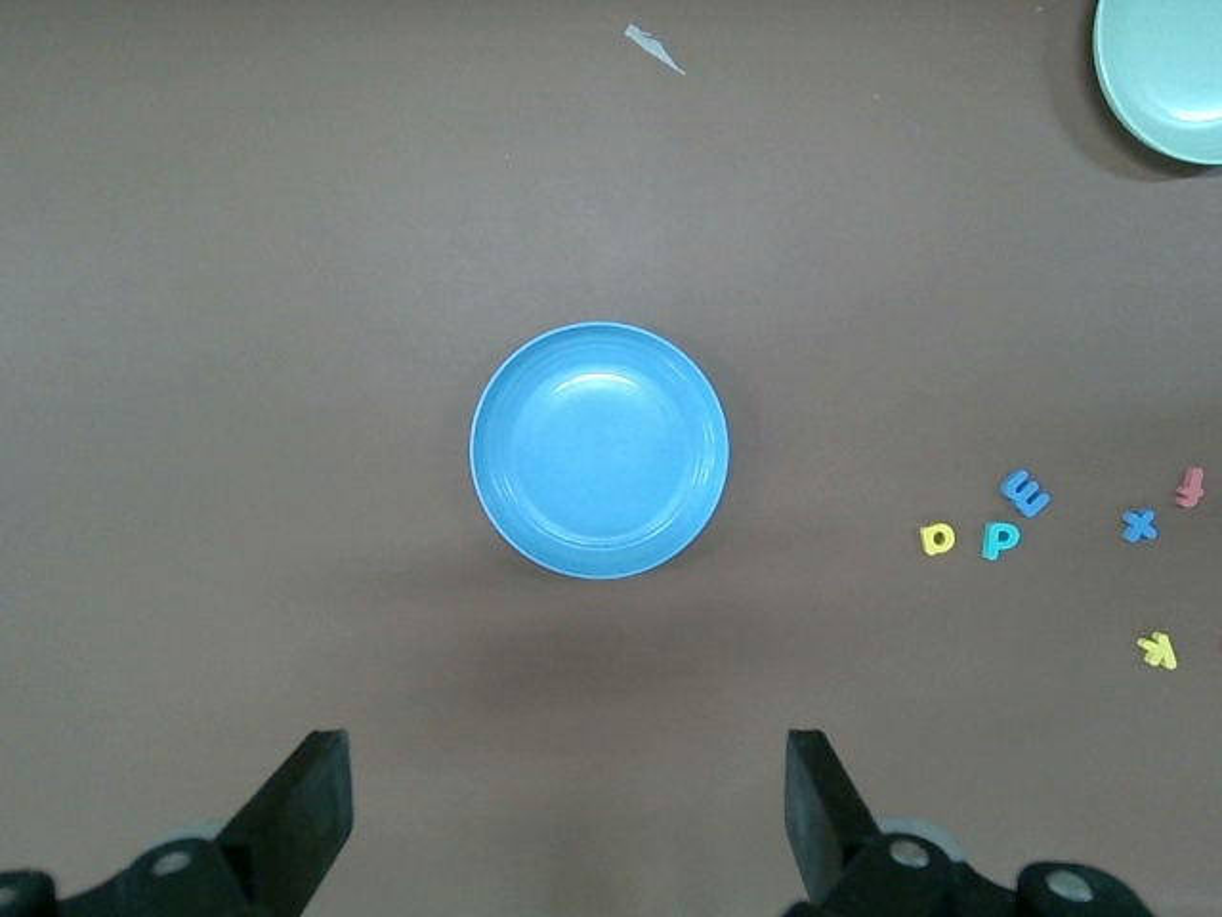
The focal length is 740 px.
Question: Measure the width of the blue plate at pixel <600, 438> from the image. Answer in a sentence.
Answer: For the blue plate at pixel <600, 438>, the width is 19.7 cm.

